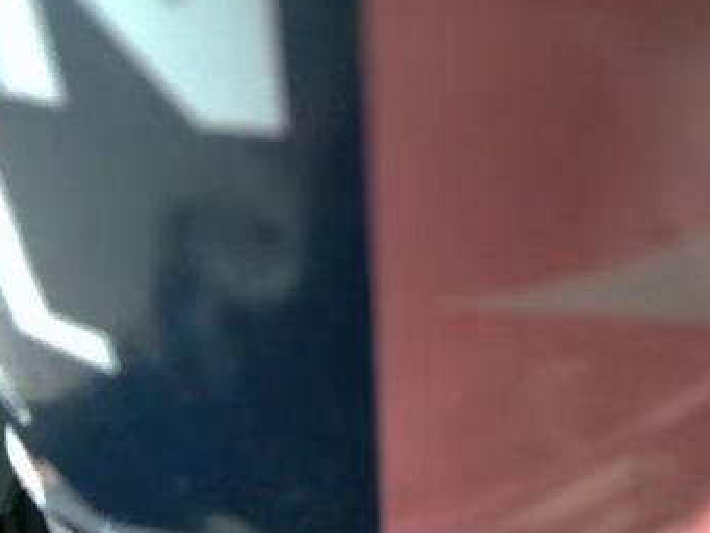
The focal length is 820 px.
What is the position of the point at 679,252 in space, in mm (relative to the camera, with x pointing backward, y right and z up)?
(-48, 19, 1)

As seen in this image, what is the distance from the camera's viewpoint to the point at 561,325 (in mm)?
49

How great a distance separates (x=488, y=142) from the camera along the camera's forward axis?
42 millimetres

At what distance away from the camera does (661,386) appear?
0.053 metres

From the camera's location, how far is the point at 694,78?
4.1cm

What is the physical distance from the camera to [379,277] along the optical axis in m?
0.046

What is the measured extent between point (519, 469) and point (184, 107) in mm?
32

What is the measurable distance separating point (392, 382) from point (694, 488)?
0.081 ft

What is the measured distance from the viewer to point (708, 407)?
56 mm

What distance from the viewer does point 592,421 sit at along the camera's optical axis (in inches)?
2.11

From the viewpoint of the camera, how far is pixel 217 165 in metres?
0.044

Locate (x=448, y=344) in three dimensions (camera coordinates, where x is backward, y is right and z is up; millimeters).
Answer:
(-49, 5, -4)

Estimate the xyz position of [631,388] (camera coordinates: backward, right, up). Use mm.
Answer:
(-53, 17, -8)

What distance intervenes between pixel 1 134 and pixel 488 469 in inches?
1.44

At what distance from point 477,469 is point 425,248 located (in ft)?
0.057

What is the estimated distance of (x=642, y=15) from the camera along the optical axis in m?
0.039
